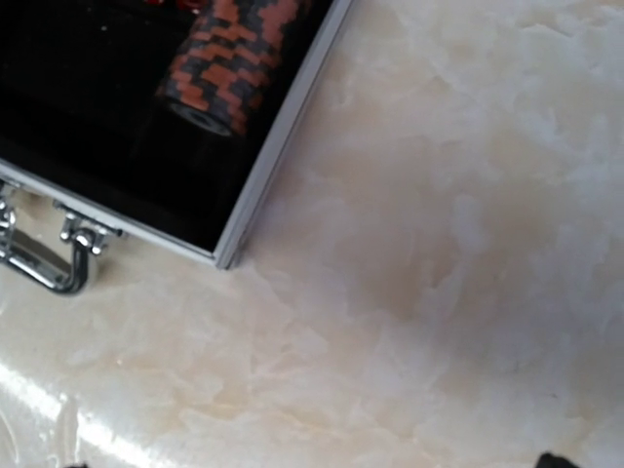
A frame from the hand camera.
the spot at (x=14, y=183) distance from viewpoint: 18.1 centimetres
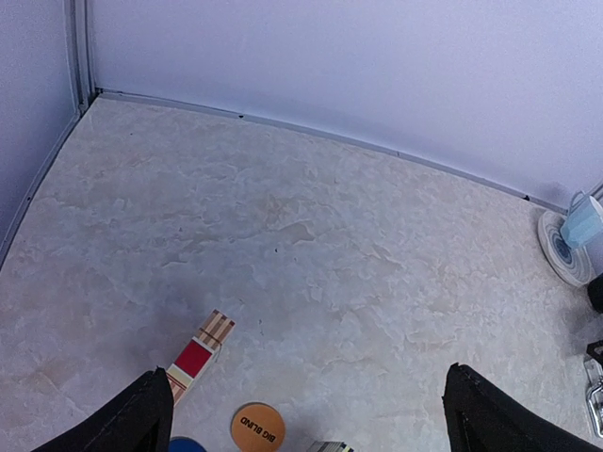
the spot at (x=69, y=347) distance from viewpoint: 24.2 centimetres
